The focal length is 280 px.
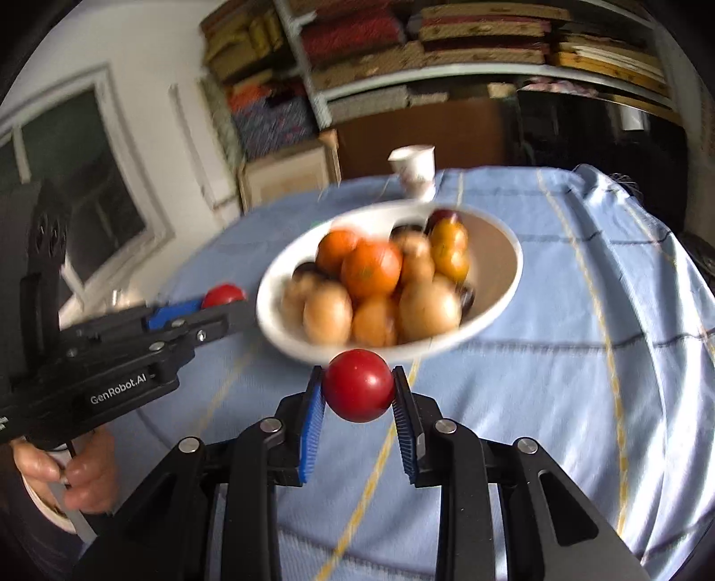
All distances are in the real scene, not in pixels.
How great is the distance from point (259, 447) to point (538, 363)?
0.612 feet

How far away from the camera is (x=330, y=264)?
0.775 feet

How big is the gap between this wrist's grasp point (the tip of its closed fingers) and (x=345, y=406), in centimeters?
2.7

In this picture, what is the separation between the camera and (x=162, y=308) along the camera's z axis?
0.474ft

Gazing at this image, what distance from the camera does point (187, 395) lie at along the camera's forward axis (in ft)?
0.761

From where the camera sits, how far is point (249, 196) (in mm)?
1465

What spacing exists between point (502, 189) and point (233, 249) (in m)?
0.516

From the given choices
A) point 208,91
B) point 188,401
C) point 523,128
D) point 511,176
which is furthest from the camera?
point 208,91

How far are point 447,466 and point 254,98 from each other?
1830 mm

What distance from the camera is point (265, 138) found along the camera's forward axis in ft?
4.500

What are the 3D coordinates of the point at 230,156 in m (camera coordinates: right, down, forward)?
(-0.801, -0.924, 1.397)

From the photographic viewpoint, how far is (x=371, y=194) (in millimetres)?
518

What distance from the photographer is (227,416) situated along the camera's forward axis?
202mm

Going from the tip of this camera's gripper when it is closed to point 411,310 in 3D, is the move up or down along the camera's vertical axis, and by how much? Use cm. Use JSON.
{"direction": "up", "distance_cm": 3.2}

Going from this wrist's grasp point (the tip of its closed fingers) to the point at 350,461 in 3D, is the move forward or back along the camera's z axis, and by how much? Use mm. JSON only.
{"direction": "forward", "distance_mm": 25}

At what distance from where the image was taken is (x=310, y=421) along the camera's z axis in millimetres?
84

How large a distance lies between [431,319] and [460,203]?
0.305 m

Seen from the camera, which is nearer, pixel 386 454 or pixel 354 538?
pixel 354 538

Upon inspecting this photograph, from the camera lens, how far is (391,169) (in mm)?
1199

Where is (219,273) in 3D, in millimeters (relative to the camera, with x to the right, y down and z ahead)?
(-240, -53, 428)

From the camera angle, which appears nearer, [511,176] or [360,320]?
[360,320]

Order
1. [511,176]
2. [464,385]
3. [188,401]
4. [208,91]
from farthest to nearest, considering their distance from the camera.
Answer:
[208,91] > [511,176] > [188,401] > [464,385]

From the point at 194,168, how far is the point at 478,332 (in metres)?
1.632

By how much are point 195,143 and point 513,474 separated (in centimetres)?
176.2

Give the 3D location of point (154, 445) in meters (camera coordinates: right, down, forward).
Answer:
(-0.203, 0.139, 0.189)

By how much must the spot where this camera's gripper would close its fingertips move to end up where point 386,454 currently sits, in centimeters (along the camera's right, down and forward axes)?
(1.6, 5.7, 2.4)
